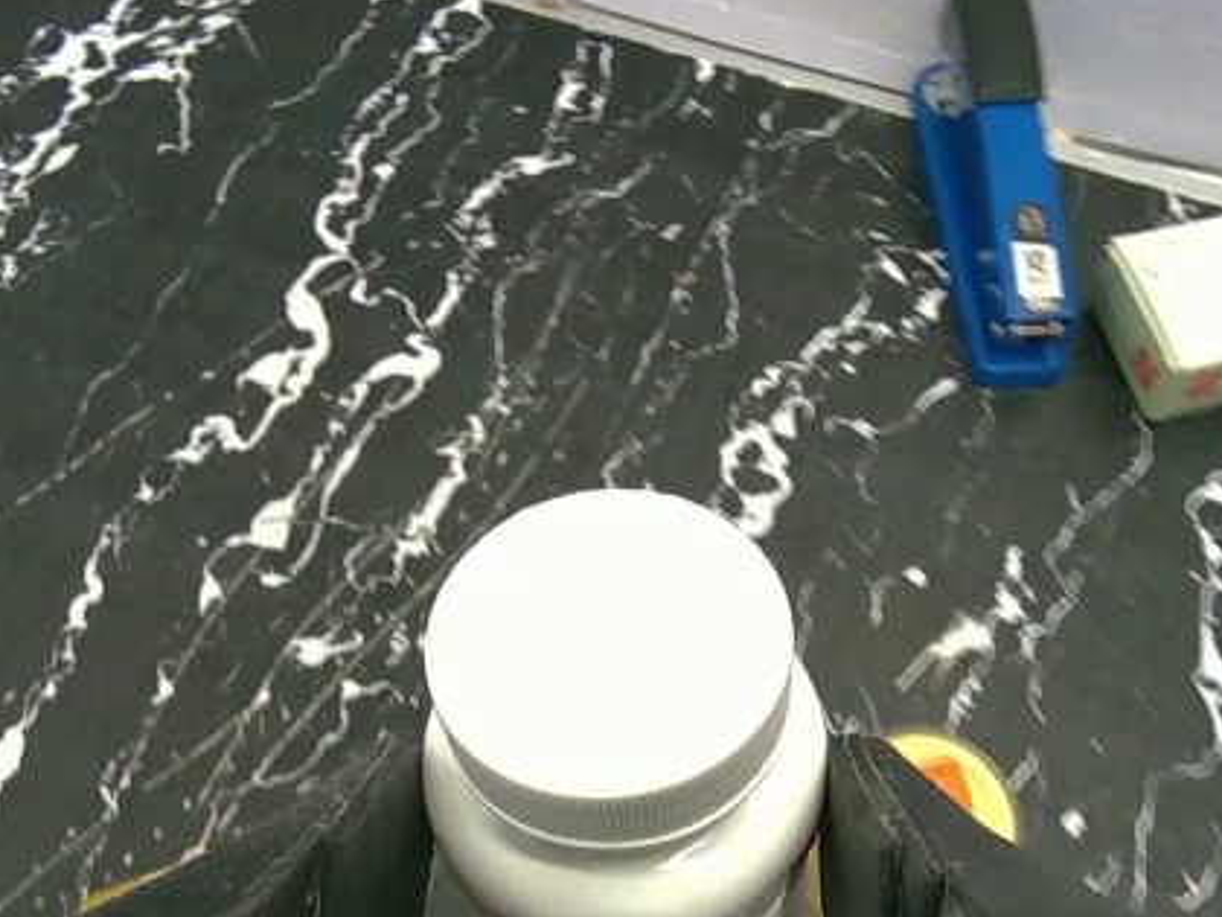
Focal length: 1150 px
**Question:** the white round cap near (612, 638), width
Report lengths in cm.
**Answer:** About 3.8 cm.

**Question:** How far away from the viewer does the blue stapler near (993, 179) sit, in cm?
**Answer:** About 38.1 cm.

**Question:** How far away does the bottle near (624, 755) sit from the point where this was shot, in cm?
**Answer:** About 11.3 cm.

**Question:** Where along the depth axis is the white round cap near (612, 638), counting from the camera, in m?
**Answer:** About 0.119 m.

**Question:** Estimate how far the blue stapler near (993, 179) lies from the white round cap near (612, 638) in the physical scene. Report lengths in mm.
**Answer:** About 321 mm.

